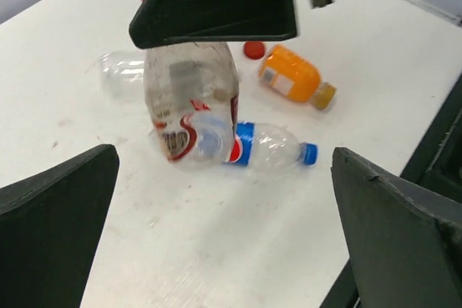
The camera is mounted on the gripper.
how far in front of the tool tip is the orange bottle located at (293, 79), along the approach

Around 0.306 m to go.

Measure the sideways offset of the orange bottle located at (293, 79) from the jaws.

0.089 m to the right to line up with the orange bottle located at (293, 79).

